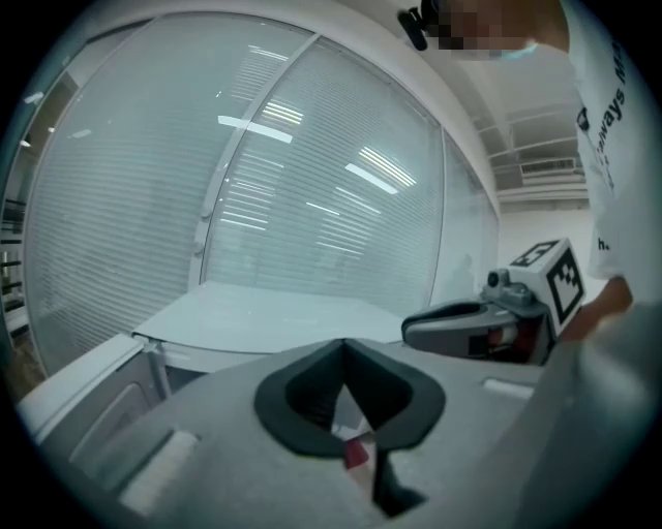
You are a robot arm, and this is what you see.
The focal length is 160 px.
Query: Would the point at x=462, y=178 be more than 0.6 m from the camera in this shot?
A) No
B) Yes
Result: B)
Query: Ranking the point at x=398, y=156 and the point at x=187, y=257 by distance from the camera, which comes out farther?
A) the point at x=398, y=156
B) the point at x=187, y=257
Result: A)
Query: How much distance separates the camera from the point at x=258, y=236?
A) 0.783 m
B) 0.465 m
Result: B)
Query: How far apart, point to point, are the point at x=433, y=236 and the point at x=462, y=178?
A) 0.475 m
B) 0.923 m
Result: B)
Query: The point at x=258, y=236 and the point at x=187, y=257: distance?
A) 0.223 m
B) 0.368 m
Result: A)
